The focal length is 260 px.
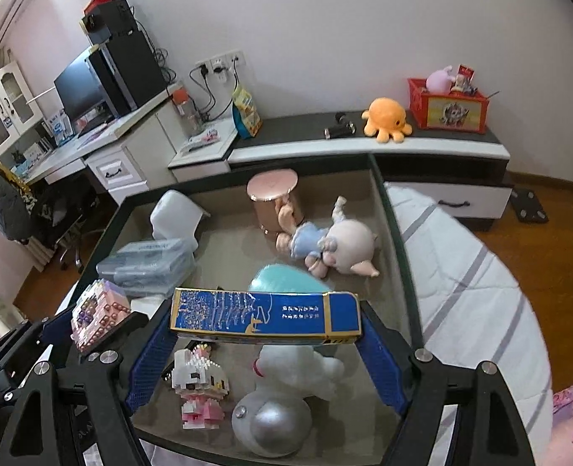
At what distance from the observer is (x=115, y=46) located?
2.272 ft

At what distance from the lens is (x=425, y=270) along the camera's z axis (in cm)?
18.7

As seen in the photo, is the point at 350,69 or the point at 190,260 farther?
the point at 350,69

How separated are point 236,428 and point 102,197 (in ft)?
8.09

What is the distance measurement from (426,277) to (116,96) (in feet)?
4.10

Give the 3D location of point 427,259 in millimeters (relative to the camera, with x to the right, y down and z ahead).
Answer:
(118, 21, 192)

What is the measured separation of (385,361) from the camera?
75 millimetres

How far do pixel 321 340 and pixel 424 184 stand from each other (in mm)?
989

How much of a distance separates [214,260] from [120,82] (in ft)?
3.50

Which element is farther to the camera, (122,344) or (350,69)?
(350,69)

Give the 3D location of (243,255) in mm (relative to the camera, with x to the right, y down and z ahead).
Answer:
(-41, 21, 240)

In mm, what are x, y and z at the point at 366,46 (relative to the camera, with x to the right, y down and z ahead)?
(361, -792, 860)

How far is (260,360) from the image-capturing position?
12.3cm

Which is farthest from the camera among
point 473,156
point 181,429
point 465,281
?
point 473,156

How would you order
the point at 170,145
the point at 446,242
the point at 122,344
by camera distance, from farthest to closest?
the point at 170,145 > the point at 446,242 > the point at 122,344

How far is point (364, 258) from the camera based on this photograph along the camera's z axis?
17.9 centimetres

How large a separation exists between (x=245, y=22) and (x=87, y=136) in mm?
990

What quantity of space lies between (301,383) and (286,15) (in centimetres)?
121.2

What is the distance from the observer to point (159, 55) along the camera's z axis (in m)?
0.98

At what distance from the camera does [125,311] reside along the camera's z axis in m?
0.13

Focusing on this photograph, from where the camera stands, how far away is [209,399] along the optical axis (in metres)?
0.13

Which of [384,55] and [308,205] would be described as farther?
[384,55]

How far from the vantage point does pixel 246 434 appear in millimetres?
101
